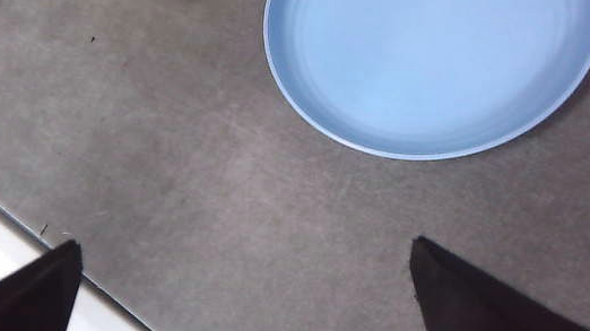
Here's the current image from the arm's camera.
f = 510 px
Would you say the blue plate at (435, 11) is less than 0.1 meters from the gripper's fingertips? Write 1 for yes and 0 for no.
0
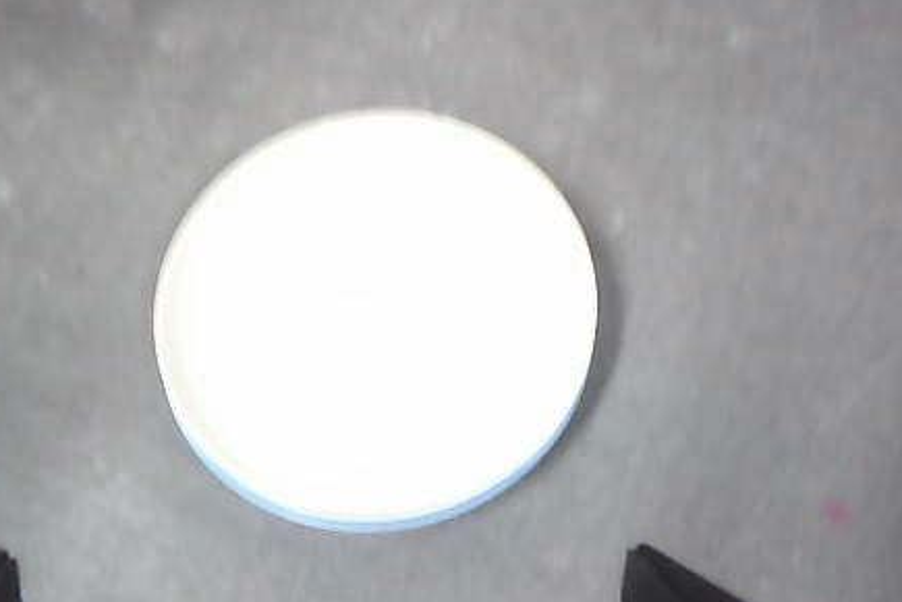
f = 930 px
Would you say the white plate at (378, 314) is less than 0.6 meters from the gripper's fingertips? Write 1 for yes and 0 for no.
1
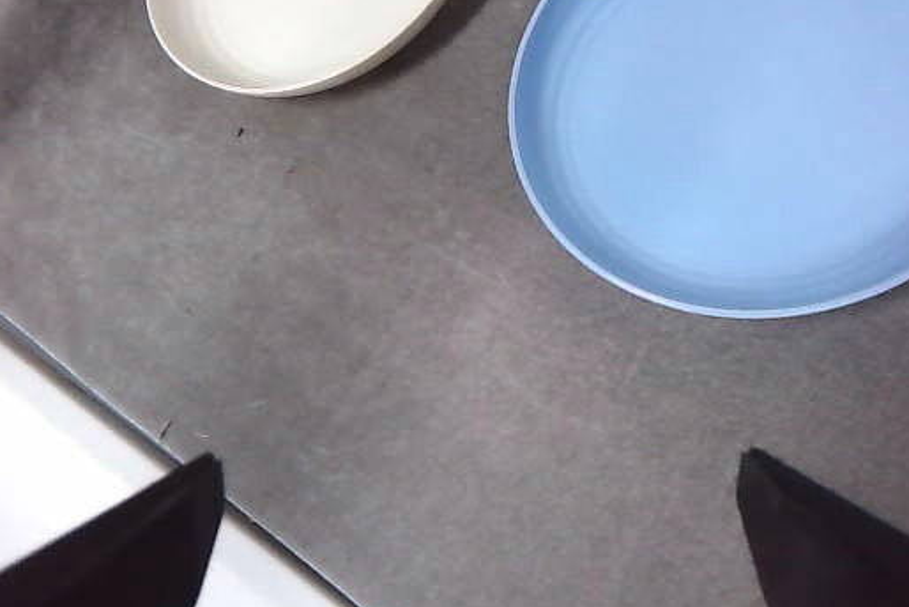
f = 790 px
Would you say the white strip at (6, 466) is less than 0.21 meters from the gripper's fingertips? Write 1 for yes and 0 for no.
0
